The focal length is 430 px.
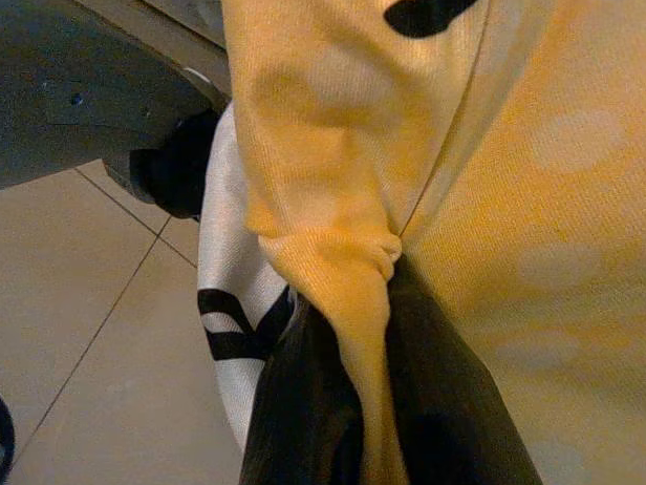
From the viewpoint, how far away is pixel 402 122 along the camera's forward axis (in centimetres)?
7.6

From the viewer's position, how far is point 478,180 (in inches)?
3.14

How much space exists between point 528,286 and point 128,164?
25.5cm

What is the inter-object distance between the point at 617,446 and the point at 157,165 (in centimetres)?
26.0

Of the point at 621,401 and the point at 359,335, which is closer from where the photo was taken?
the point at 359,335

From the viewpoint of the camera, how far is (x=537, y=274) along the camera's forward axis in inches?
3.13

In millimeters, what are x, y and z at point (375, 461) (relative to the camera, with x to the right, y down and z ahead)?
(8, 32, 62)

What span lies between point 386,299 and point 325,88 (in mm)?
37

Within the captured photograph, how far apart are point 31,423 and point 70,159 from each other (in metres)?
0.703

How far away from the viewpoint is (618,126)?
0.220 ft

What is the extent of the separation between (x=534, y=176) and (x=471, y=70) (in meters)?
0.021

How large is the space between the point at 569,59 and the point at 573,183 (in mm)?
20

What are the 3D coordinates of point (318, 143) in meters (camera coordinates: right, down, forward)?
(-0.001, -0.017, 0.074)

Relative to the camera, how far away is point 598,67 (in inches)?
2.67

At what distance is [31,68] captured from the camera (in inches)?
6.53

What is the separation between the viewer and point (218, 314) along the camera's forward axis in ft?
0.320

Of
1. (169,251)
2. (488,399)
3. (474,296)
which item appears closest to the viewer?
(488,399)

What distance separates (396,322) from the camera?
0.068 m

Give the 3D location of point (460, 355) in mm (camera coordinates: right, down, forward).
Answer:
(21, 17, 65)

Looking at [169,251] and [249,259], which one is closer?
[249,259]

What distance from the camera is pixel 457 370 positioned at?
0.063 metres

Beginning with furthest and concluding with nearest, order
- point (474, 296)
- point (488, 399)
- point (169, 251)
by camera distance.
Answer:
point (169, 251), point (474, 296), point (488, 399)
